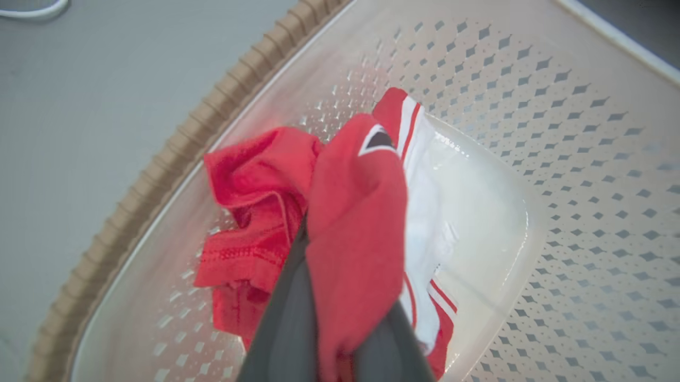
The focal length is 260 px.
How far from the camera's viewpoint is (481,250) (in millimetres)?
235

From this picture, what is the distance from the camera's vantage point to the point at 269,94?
0.355 feet

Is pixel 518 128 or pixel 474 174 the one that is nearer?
pixel 518 128

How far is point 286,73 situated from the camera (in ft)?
0.361

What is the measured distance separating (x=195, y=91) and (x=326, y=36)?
22.9 cm

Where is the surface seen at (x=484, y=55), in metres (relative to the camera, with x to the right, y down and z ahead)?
(0.089, -0.079, 0.160)

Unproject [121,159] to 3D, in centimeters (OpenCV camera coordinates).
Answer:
(-23.6, -2.5, 27.3)

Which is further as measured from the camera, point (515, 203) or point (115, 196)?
point (115, 196)

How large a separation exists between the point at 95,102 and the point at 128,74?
4.9 centimetres

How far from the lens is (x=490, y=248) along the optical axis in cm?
23.4

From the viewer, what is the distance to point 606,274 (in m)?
0.159

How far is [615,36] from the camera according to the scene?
11.5 cm

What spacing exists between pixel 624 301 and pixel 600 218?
0.056 meters

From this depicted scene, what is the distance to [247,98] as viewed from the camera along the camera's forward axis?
10.1cm

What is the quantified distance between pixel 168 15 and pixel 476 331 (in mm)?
462

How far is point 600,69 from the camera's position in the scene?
129 mm

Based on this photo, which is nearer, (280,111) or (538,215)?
(280,111)

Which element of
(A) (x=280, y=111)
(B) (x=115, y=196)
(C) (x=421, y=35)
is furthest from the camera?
(B) (x=115, y=196)

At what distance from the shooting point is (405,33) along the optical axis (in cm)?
14.7

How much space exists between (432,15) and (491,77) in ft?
0.206

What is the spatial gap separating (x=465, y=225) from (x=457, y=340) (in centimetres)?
10.0

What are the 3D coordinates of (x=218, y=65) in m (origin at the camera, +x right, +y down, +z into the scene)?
(-0.134, -0.129, 0.285)

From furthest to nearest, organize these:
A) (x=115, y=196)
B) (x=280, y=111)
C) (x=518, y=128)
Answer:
(x=115, y=196) > (x=518, y=128) > (x=280, y=111)
